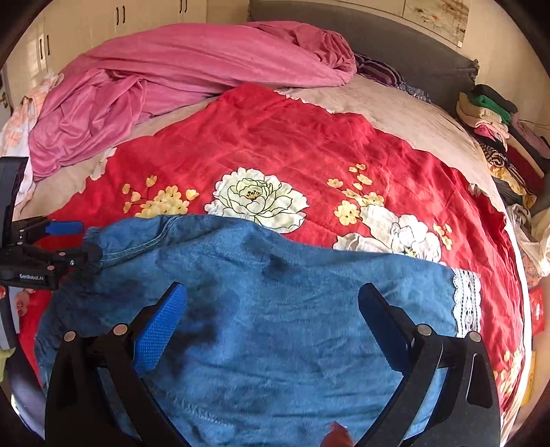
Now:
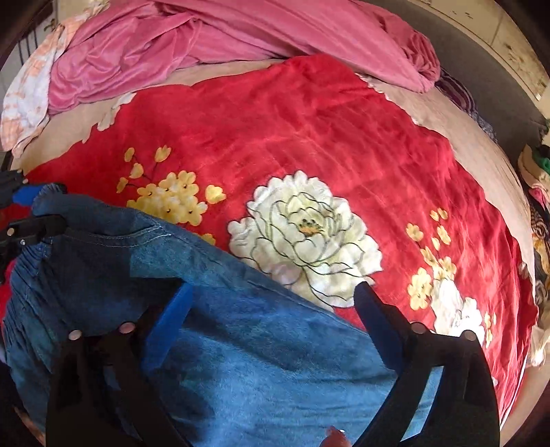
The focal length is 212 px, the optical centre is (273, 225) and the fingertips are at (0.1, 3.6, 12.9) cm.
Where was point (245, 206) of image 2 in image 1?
[212, 195]
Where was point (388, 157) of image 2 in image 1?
[307, 144]
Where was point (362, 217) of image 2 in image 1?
[288, 182]
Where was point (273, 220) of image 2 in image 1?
[230, 197]
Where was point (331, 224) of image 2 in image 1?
[266, 189]
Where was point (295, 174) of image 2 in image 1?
[238, 170]
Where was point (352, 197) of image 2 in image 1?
[280, 174]
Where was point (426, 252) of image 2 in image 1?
[348, 192]
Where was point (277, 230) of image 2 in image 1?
[234, 201]
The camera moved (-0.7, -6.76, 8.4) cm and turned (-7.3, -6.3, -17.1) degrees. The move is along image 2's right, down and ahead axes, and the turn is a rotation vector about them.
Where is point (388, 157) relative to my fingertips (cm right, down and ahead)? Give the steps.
Match in image 1: (307, 144)
Lens distortion: too large to triangulate
Depth by eye: about 23.0 cm
Right of the camera: about 14.6 cm
Down from the camera: about -8.7 cm
Offset = (right, down, depth) - fingertips = (14.6, -8.7, 23.0) - (0.1, 3.6, 12.9) = (14.5, -12.3, 10.1) cm
Between the fingers? no
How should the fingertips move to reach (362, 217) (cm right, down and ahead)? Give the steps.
Match in image 1: (288, 182)
Lens distortion: small
Corrected for the turn = (288, 182) rotated by (7.3, 6.3, 17.1) degrees = (329, 163)
Parallax in y = 163 - 217 = -54 px
Pixels from centre = 163 - 225 = -62 px
Depth = (focal length * move down - pixels from centre * move ahead) / parallax = (212 * (-6.76) - (-62) * 8.4) / (-54) = (-1433.12 - (-520.8)) / (-54) = -912.32 / (-54) = 16.9 cm
Right of the camera: about 7.6 cm
Down from the camera: about -0.7 cm
Offset = (right, down, depth) - fingertips = (7.6, -0.7, 16.9) - (0.1, 3.6, 12.9) = (7.5, -4.3, 4.0) cm
Between the fingers? no
